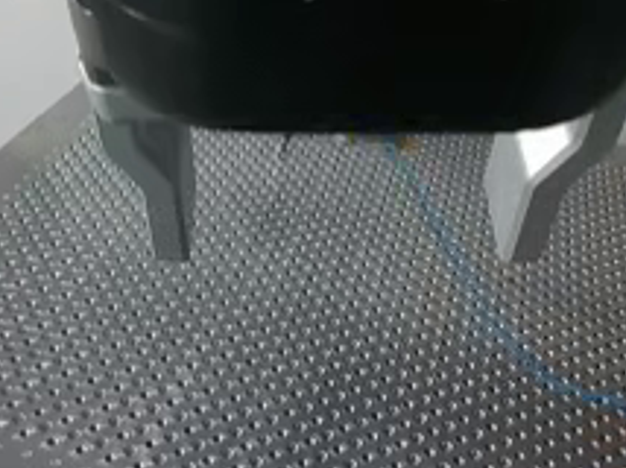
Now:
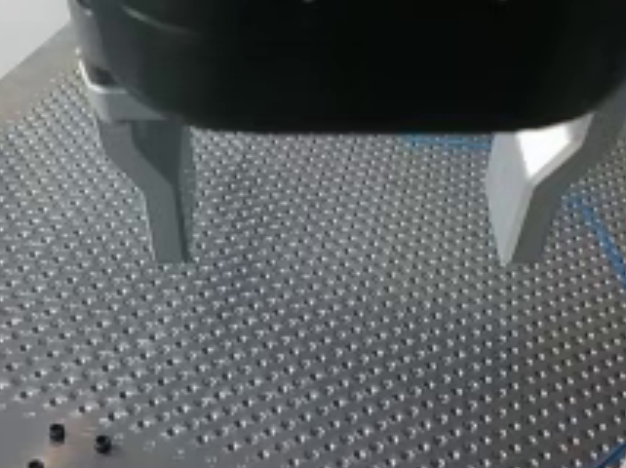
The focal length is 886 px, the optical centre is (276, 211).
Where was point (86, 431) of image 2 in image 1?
out of view
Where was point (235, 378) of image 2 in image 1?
[262, 428]
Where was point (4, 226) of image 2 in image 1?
[37, 265]
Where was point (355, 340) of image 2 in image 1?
[386, 390]
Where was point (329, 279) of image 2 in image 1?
[361, 324]
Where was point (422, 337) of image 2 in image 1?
[455, 388]
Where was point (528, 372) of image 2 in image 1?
[563, 428]
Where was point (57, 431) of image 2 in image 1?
out of view
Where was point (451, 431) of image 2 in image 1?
out of view
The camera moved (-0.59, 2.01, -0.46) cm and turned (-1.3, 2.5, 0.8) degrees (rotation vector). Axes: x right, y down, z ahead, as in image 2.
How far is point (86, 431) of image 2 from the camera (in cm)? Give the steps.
Same point in image 1: out of view, so can't triangulate
Depth by eye ≈ 56.2 cm
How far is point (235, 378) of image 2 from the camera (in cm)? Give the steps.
Same point in image 1: (262, 428)
Lens distortion: small
Without the rotation = (262, 428) rotated by (1.3, -2.5, -0.8) degrees = (226, 408)
Shift in y = 408 - 378 = 30 px
Pixels from centre = 408 - 211 = 197 px
Depth = (focal length · move down - pixels from centre · move ahead) / shift = (886 · 2.01 - 197 · (-0.46)) / 30 = (1780.86 - (-90.62)) / 30 = 1871.48 / 30 = 62.4 cm
